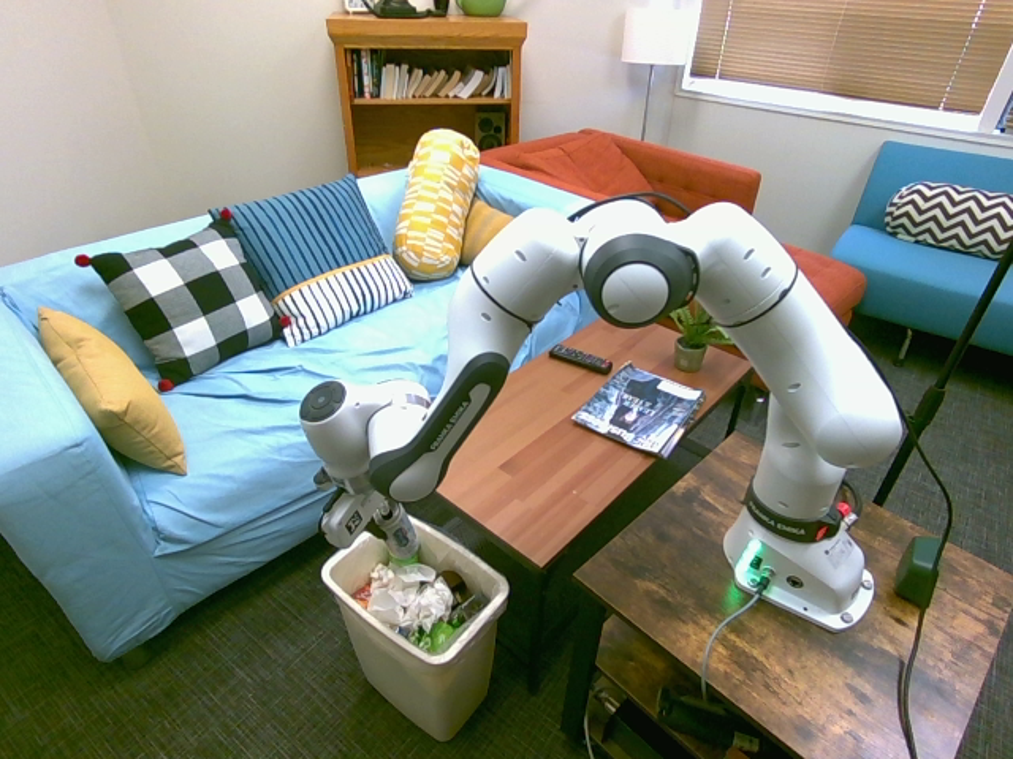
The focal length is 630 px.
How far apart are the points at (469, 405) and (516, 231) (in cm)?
21.4
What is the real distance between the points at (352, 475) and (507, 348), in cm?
31.4
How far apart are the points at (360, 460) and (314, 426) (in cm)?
9.7
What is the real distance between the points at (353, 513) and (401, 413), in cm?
21.2
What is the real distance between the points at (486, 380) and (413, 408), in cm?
14.6
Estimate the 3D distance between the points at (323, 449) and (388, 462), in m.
0.112
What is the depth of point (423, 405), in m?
0.870
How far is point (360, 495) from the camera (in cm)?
95.0
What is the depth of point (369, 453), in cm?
90.0
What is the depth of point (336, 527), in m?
0.922
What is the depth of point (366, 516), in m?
0.983
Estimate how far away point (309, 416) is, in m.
0.828
